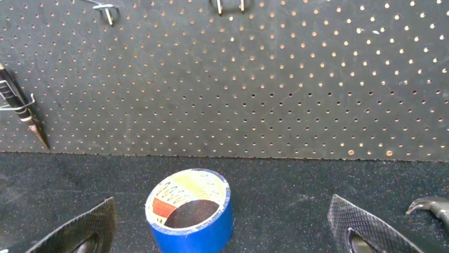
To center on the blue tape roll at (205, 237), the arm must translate left.
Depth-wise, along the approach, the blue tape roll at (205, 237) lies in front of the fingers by 7 cm.
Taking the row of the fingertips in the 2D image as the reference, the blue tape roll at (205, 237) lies below it.
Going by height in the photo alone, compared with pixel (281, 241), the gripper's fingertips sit higher.
